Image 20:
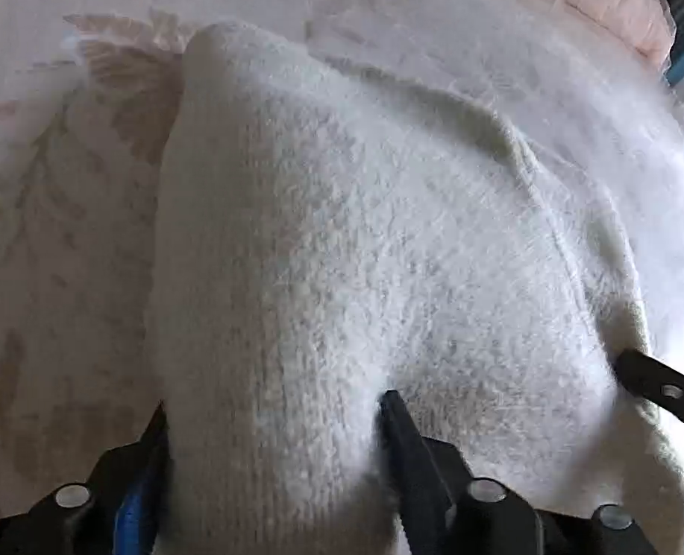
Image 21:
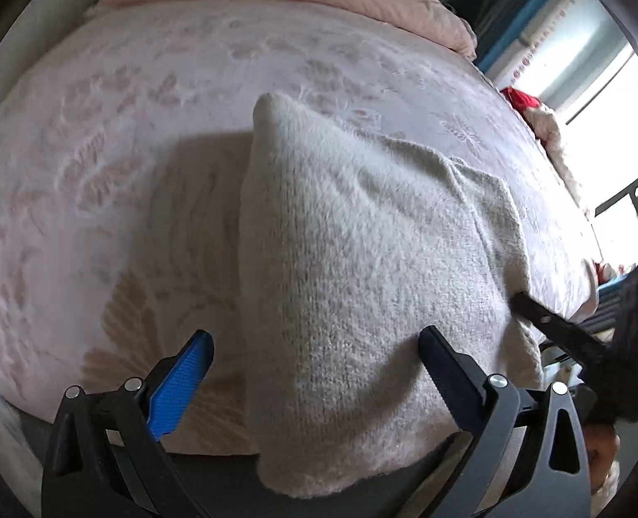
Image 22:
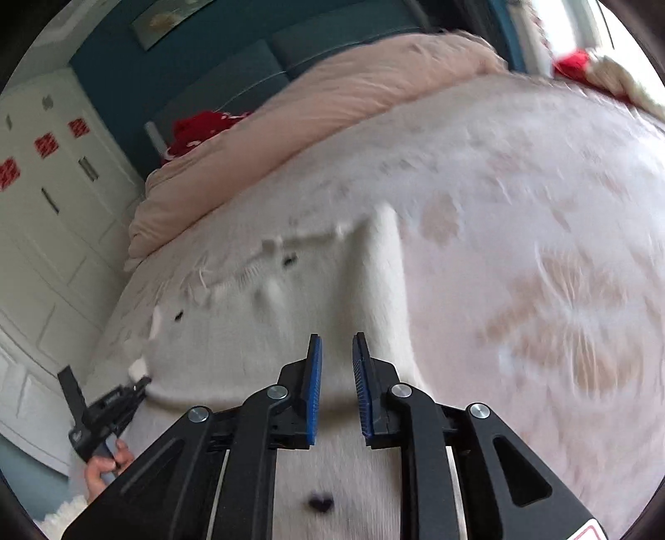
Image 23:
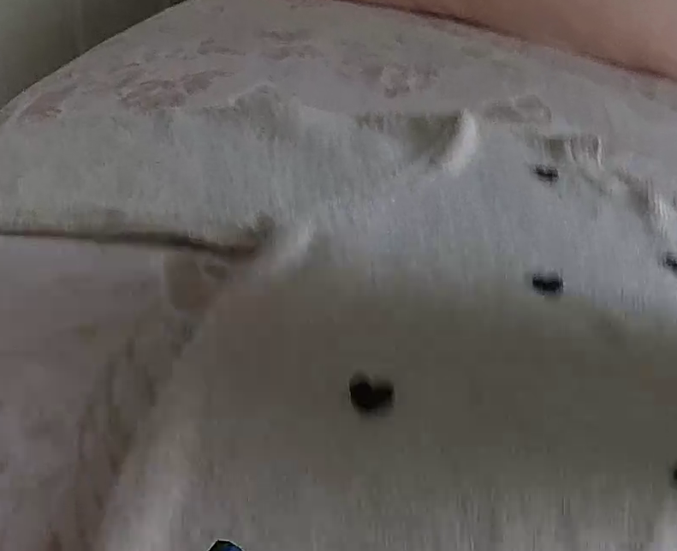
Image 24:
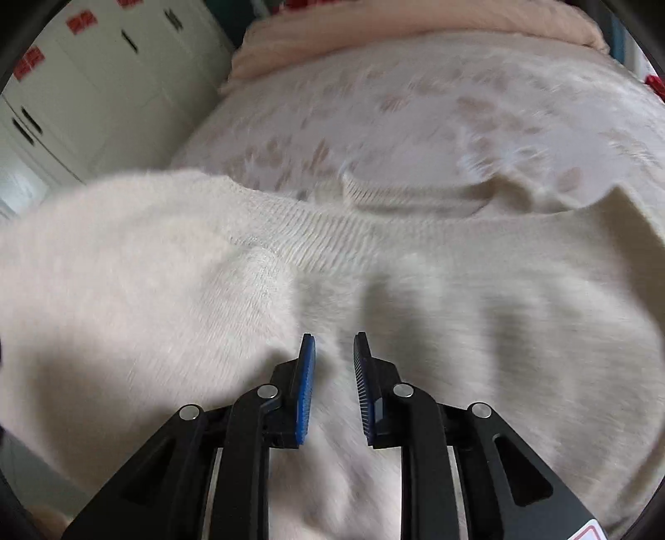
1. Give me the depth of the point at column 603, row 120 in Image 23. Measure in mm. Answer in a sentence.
From the lens, the point at column 603, row 120 in Image 23 is about 509 mm away.
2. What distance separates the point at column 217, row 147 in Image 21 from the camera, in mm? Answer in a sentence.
By my estimate, the point at column 217, row 147 in Image 21 is 191 mm from the camera.
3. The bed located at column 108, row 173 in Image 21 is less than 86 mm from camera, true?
no
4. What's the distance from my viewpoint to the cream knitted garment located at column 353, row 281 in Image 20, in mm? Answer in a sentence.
In camera coordinates, the cream knitted garment located at column 353, row 281 in Image 20 has a depth of 106 mm.
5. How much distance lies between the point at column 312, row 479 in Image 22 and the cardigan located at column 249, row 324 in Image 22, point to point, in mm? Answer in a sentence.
The point at column 312, row 479 in Image 22 and the cardigan located at column 249, row 324 in Image 22 sit about 183 mm from each other.
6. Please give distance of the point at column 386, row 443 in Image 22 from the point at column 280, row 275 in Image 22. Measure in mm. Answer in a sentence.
In the real scene, the point at column 386, row 443 in Image 22 and the point at column 280, row 275 in Image 22 are separated by 266 mm, point to point.
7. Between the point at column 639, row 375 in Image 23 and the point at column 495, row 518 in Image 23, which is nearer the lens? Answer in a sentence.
When the point at column 495, row 518 in Image 23 and the point at column 639, row 375 in Image 23 are compared by distance to the camera, the closer is the point at column 495, row 518 in Image 23.
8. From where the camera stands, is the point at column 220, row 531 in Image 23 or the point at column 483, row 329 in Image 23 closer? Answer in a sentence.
Between the point at column 483, row 329 in Image 23 and the point at column 220, row 531 in Image 23, the nearer to the camera turns out to be the point at column 220, row 531 in Image 23.
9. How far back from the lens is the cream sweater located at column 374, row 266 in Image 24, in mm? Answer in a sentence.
The distance from the camera to the cream sweater located at column 374, row 266 in Image 24 is 171 mm.
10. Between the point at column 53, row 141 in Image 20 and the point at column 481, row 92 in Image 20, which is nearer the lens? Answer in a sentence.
Comparing the point at column 481, row 92 in Image 20 with the point at column 53, row 141 in Image 20, the nearer to the camera is the point at column 53, row 141 in Image 20.
